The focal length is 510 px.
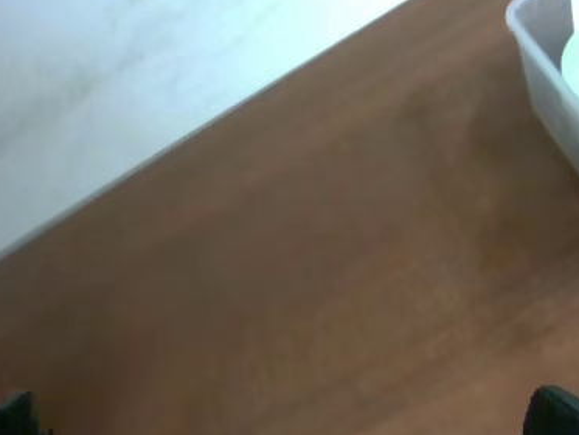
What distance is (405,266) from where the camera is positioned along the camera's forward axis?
39.2cm

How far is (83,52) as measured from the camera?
54.2cm

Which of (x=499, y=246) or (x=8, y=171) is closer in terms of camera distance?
(x=499, y=246)

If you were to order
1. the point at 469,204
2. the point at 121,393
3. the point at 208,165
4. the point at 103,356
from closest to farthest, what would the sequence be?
the point at 469,204
the point at 121,393
the point at 103,356
the point at 208,165

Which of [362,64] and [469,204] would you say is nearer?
[469,204]

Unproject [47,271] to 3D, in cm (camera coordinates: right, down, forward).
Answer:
(-29.7, 6.6, 61.5)

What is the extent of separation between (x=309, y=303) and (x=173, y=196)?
0.803ft

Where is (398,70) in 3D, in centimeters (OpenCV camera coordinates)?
(11.3, -15.2, 53.0)

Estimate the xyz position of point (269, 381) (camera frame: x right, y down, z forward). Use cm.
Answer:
(-1.6, 12.8, 38.9)

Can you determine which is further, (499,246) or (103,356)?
(103,356)

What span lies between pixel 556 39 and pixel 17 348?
597mm

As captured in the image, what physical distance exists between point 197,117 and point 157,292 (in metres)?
0.24

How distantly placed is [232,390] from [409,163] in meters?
0.25

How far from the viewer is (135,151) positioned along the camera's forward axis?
642 mm

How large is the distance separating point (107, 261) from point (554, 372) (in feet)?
1.50

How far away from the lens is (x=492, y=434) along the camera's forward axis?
29.9 cm

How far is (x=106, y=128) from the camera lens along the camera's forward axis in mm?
609

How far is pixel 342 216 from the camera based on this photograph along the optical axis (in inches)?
17.79

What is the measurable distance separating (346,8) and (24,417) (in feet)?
1.90

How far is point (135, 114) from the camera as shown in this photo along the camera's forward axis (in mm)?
607

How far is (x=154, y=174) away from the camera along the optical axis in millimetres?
626

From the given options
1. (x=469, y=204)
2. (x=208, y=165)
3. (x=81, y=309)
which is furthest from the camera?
(x=208, y=165)

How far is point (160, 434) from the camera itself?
40.6 cm
